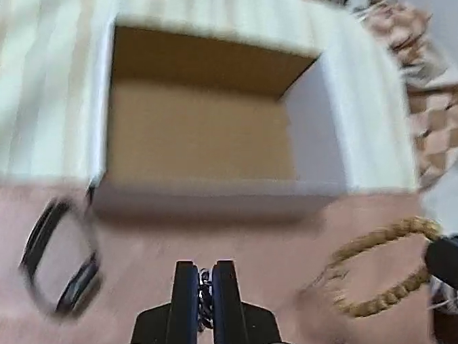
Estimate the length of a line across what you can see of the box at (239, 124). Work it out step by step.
Physical size ≈ 18.6 cm
Opposite edges: (100, 117), (337, 130)
Size in the image = √((337 - 100)² + (130 - 117)²) = 237 px
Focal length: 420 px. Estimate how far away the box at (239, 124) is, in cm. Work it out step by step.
Distance from the camera = focal length · physical size / size in the image = 420 · 18.6 / 237 = 33.0 cm
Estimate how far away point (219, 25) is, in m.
0.396
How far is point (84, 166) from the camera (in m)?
0.298
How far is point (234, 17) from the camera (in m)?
0.406
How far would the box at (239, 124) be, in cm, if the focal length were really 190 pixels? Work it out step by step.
Distance from the camera = focal length · physical size / size in the image = 190 · 18.6 / 237 = 14.9 cm
